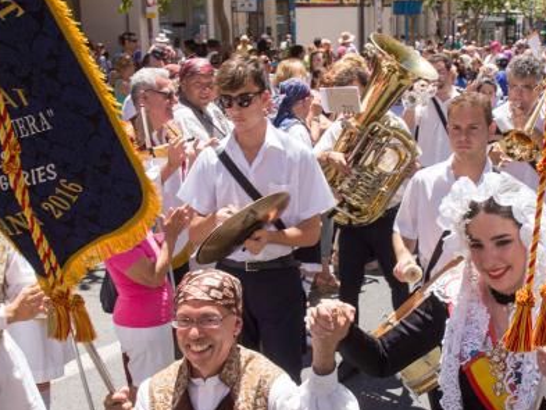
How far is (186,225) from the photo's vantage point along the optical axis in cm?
515

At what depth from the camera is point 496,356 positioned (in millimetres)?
2561

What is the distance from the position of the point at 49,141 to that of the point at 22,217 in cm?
23

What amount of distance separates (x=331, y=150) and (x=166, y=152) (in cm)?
138

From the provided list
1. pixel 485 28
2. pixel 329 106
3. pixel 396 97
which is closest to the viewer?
pixel 396 97

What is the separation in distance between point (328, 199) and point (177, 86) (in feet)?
10.2

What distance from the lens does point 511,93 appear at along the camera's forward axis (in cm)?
726

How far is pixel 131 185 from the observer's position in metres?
2.81

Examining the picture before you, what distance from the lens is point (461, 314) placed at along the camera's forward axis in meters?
2.67

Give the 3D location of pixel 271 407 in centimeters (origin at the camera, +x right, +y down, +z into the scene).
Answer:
(0, 64, 293)

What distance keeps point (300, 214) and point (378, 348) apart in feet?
6.83

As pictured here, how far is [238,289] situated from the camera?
9.89ft

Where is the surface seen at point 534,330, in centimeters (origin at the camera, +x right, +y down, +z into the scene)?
(65, 31, 227)

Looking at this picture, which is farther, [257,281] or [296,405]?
[257,281]

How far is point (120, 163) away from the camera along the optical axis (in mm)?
2798

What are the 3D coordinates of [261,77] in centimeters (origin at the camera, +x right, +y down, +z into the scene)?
(-5, -66, 502)

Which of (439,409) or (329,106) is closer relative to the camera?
(439,409)

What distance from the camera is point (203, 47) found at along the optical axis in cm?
1755

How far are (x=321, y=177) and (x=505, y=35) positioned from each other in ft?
186

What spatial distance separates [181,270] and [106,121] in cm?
295

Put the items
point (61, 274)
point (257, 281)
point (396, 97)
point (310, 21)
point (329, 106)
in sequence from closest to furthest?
point (61, 274) < point (257, 281) < point (396, 97) < point (329, 106) < point (310, 21)

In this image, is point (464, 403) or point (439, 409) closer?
point (464, 403)

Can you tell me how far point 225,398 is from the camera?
2917 millimetres
